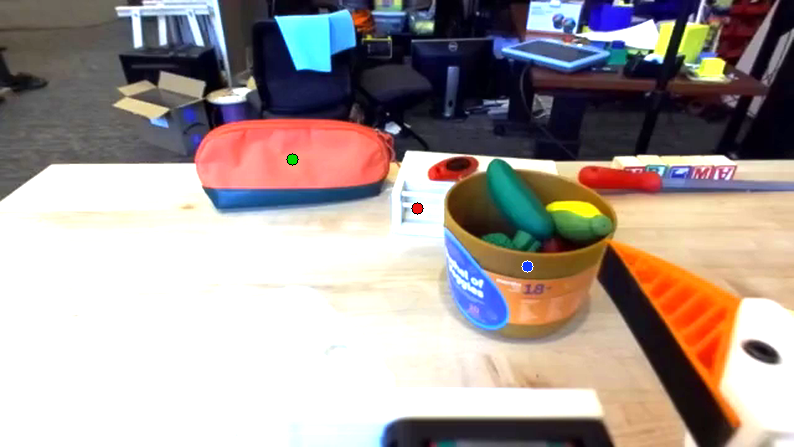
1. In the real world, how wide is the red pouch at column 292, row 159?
Around 10.4 cm
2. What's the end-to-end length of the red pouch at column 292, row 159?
Around 23.9 cm
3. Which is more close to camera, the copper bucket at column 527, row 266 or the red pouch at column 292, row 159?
The copper bucket
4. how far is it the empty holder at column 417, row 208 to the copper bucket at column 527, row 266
Around 20.6 cm
